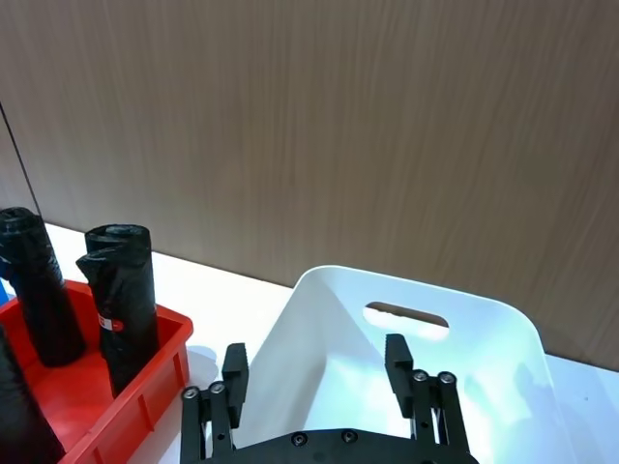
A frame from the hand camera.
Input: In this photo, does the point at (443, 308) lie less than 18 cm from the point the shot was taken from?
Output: no
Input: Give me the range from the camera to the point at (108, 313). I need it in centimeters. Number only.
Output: 30.0
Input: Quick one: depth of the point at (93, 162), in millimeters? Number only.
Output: 522
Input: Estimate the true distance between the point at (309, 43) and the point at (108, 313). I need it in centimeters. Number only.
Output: 29.4
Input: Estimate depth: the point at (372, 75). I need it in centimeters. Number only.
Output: 34.9
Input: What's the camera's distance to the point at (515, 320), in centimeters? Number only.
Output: 31.0
